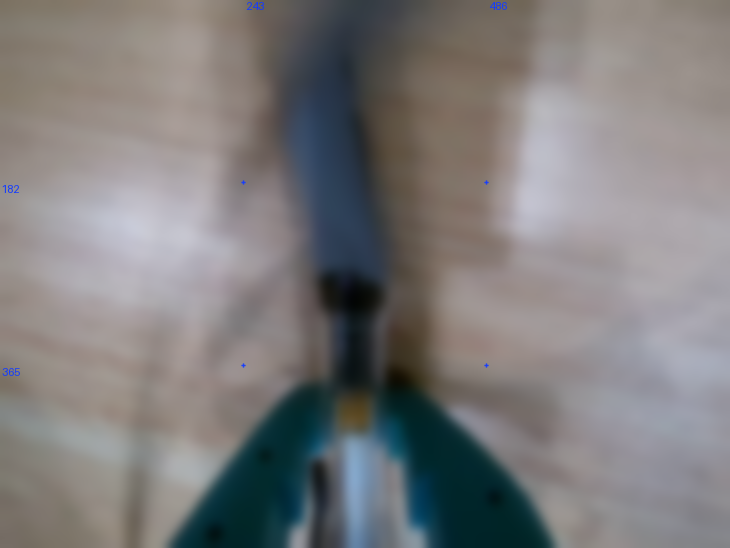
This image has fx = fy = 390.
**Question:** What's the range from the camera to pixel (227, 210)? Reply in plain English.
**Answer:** That's 12.1 centimeters.

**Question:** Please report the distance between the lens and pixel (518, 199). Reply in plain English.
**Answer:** Depth: 10.6 centimeters.

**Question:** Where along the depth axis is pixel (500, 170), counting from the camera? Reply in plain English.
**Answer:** Approximately 10.5 centimeters.

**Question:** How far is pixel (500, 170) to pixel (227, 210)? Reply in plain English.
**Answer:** About 7.9 centimeters, straight-line.

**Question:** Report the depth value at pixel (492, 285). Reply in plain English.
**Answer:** 11.2 centimeters or so.

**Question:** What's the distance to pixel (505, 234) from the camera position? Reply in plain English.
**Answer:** Around 10.8 centimeters.

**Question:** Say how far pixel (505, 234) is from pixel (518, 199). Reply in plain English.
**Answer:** Best guess: 1.0 centimeters.

